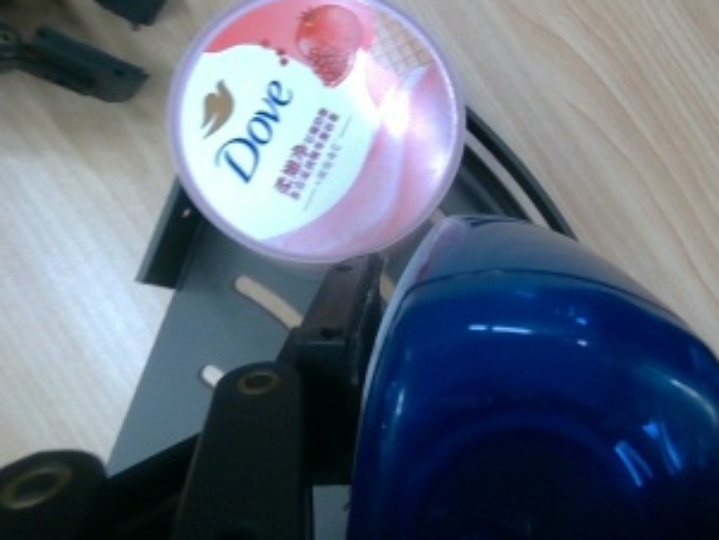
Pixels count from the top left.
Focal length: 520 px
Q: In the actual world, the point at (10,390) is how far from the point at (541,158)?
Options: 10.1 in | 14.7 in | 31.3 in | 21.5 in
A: 10.1 in
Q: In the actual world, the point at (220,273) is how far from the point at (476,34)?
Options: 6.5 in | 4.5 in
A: 6.5 in
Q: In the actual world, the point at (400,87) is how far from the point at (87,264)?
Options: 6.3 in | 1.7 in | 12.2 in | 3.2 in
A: 6.3 in
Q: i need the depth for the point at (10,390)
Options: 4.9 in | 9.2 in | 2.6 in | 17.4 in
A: 9.2 in
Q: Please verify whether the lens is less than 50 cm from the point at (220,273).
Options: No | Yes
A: Yes
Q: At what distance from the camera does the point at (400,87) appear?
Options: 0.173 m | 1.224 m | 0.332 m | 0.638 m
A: 0.173 m
